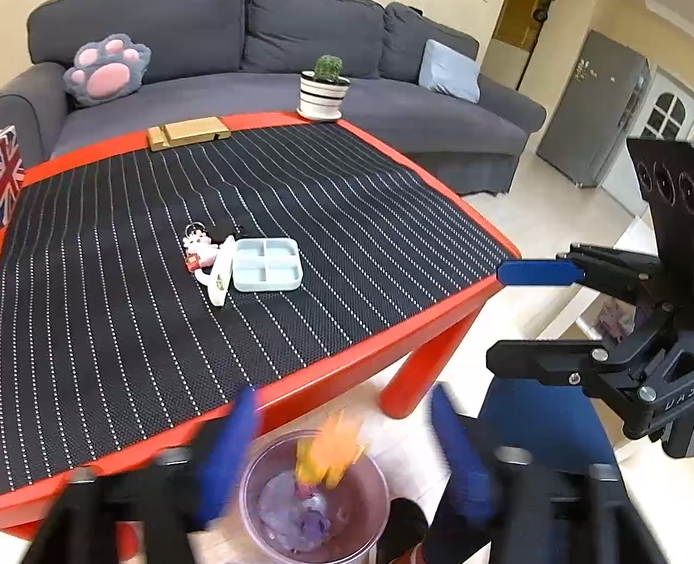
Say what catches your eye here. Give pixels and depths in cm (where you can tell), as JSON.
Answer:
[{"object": "translucent bin", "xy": [253, 504]}, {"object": "tray", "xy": [267, 270], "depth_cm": 26.9}, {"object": "striped mat", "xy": [134, 288], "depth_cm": 23.8}, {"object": "orange bear toy", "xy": [331, 453]}, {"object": "paw cushion", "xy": [107, 68], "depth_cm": 62.0}, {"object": "sofa", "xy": [285, 40], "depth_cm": 101.2}]

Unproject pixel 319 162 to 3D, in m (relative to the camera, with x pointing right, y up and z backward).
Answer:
(-0.039, 0.174, -0.460)

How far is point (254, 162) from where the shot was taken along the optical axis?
0.425 metres

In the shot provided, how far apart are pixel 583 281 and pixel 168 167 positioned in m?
0.464

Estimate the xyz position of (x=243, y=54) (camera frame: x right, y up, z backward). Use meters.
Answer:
(-0.390, 0.885, -1.018)

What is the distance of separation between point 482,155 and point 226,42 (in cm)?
122.2

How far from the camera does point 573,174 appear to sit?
275.0cm

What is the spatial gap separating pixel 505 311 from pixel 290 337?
1.023 meters

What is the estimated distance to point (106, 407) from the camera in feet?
0.542

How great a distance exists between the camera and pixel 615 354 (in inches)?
3.83

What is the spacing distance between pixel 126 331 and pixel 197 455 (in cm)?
18.7

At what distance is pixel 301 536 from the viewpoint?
0.458m

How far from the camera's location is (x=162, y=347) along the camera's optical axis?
0.209 meters

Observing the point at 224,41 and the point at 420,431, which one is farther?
the point at 224,41

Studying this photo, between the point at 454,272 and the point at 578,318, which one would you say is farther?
the point at 578,318

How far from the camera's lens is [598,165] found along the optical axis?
2.695 metres

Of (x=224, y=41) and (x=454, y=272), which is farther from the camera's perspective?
(x=224, y=41)

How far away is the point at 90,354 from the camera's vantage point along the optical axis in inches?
7.38
